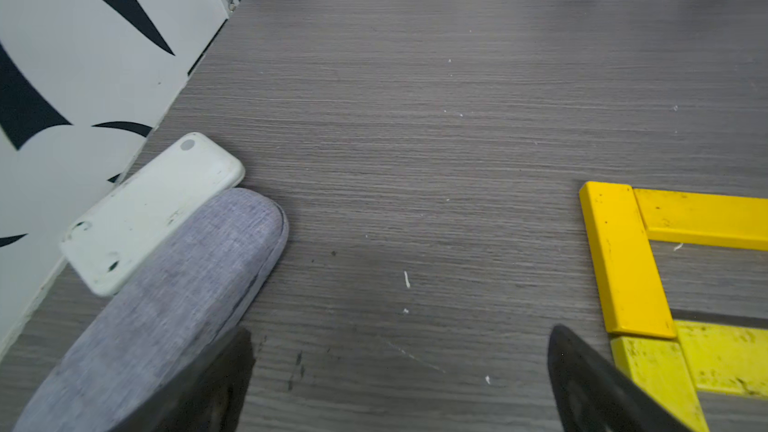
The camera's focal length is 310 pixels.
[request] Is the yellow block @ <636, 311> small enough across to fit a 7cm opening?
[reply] yes
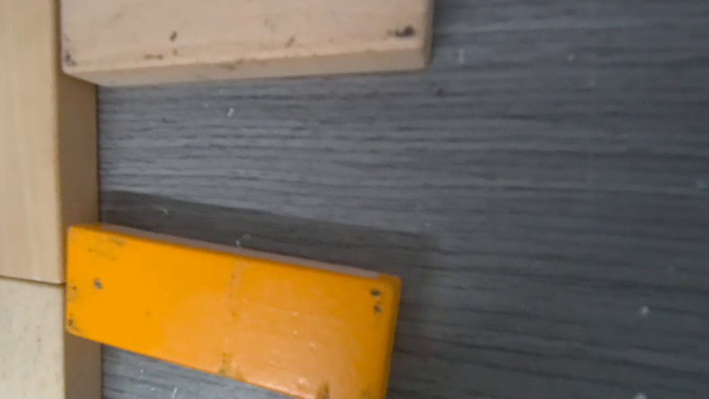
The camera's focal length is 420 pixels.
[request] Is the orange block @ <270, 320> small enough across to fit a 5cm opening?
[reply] yes
